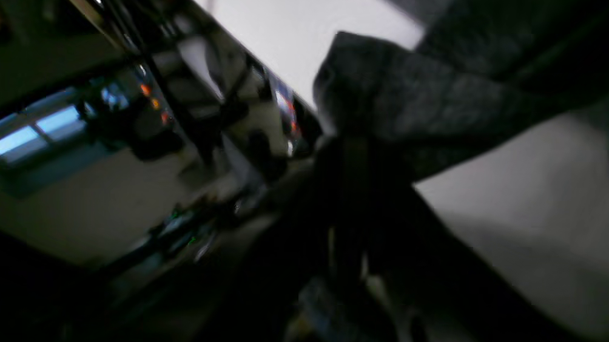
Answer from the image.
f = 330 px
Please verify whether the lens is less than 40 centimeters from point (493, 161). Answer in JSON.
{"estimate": true}
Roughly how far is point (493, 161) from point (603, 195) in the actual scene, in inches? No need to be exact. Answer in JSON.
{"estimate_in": 3}
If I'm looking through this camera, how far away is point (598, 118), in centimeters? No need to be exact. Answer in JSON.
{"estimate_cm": 17}
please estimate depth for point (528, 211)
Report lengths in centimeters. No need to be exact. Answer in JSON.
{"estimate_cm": 26}
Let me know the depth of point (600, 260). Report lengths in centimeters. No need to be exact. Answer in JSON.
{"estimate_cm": 23}
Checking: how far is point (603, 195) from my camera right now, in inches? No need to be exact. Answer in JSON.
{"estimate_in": 8}
